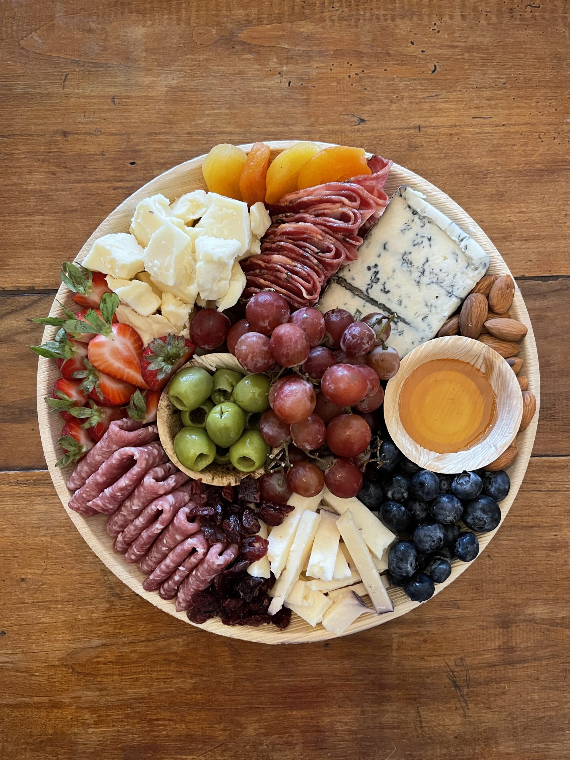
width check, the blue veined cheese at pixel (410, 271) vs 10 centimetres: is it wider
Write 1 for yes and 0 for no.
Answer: 0
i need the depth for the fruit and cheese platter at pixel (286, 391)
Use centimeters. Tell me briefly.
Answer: Maybe 32.7 centimetres.
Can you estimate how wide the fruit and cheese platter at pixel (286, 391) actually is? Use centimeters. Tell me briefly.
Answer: I'd estimate 25.4 centimetres.
